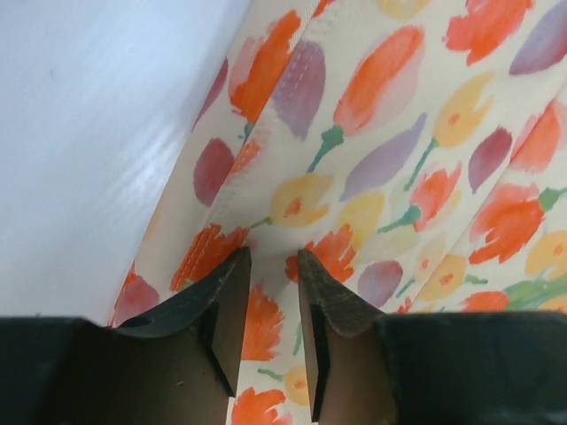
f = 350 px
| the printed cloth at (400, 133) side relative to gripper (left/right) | right |
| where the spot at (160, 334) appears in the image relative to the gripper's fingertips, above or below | below |
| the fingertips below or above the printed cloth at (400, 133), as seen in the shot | below |
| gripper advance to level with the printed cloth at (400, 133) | 2.7 centimetres |
